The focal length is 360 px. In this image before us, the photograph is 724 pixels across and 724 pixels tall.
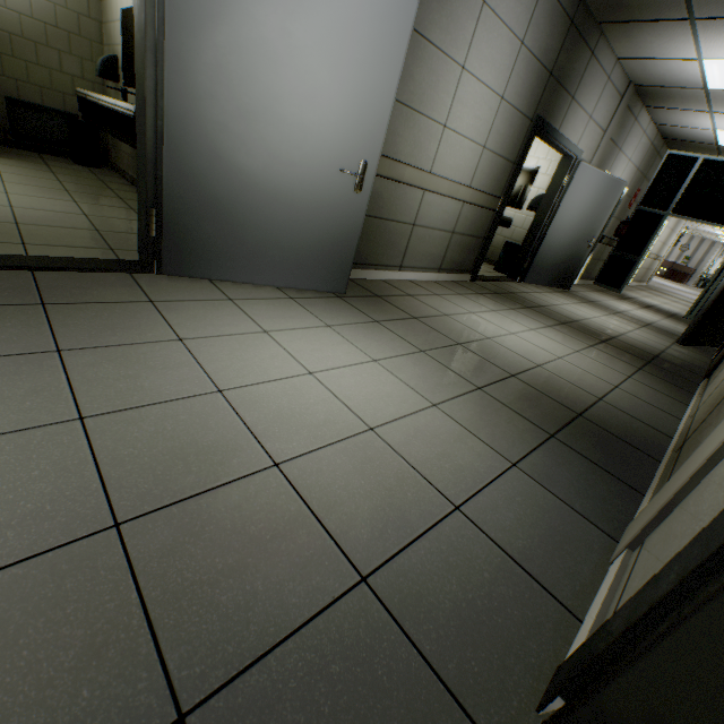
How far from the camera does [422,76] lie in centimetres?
322

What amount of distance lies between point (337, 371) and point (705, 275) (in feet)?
139

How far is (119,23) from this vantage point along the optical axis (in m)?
4.66

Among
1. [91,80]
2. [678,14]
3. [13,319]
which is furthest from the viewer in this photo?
[91,80]

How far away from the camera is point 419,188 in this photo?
3.82 m

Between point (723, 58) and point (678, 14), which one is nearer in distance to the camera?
point (678, 14)

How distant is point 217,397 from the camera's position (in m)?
1.59

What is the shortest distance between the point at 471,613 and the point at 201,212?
262cm

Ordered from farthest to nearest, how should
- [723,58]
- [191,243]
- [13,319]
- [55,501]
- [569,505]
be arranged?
[723,58], [191,243], [13,319], [569,505], [55,501]

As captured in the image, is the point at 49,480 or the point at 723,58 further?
the point at 723,58

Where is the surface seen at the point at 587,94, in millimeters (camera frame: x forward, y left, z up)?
(5094, -3176, 3765)

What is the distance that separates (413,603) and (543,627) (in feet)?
1.32

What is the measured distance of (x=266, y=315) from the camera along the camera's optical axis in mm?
2482

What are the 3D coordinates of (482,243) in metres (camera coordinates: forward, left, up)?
(5.27, -1.76, 1.72)

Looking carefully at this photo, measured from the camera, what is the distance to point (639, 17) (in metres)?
4.06

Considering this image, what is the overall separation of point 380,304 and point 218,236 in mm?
1468

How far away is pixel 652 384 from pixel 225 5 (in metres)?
4.35

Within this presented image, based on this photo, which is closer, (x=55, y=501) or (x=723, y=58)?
(x=55, y=501)

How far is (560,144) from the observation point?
17.3 ft

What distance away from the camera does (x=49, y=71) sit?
5.07 metres

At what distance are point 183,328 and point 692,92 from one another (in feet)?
25.6

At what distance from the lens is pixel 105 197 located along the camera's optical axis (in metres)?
4.14

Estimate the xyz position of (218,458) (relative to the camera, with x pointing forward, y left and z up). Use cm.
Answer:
(130, 51, -35)
